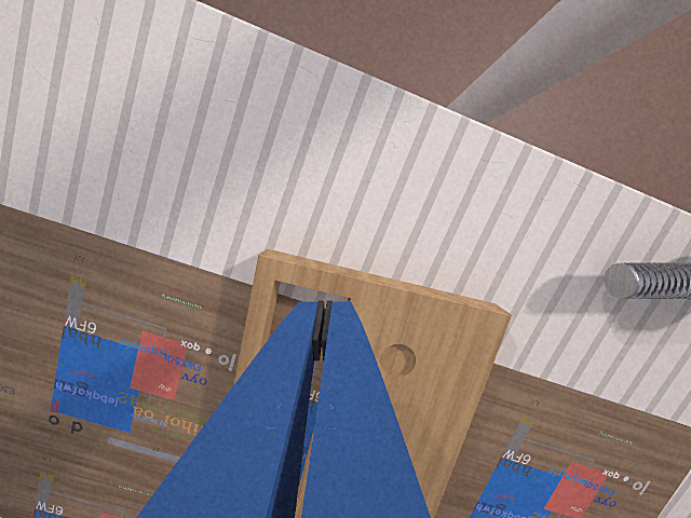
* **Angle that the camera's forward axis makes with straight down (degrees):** 11 degrees
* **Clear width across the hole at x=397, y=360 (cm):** 2 cm
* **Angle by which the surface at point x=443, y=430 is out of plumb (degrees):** 90 degrees
